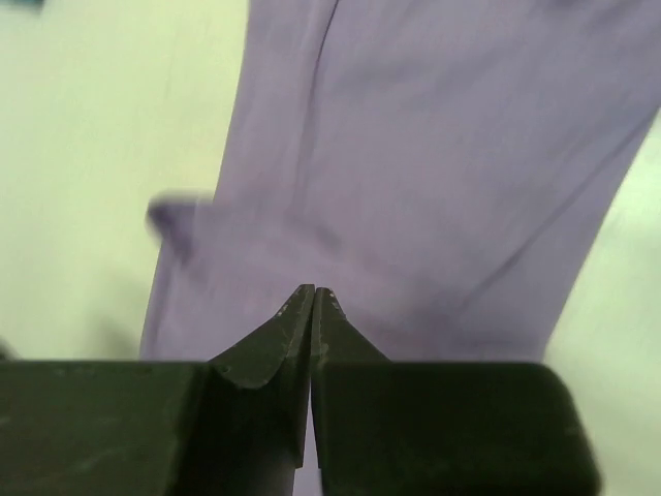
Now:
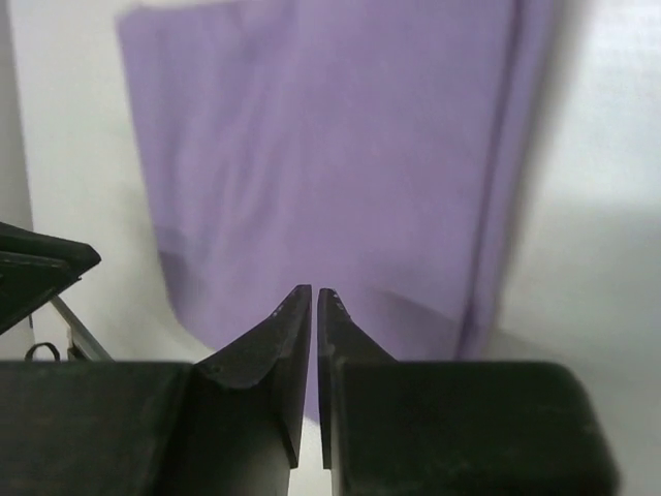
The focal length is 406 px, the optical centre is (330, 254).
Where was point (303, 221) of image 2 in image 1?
hidden
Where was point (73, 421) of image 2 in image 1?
on the gripper
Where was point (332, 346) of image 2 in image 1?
on the gripper
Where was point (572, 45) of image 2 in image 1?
[589, 235]
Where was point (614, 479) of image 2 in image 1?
on the gripper
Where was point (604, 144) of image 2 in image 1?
[607, 304]
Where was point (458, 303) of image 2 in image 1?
hidden
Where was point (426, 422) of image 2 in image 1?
on the gripper
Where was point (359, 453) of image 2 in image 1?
on the gripper
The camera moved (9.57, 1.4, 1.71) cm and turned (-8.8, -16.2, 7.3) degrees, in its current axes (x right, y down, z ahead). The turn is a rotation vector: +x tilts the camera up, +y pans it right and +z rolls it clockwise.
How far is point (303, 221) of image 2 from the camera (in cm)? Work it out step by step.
Match in image 1: hidden, so can't triangulate
Depth ≈ 23.9 cm
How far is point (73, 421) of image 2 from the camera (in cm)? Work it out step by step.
Match in image 1: it moves with the camera, so can't triangulate
Depth ≈ 3.2 cm
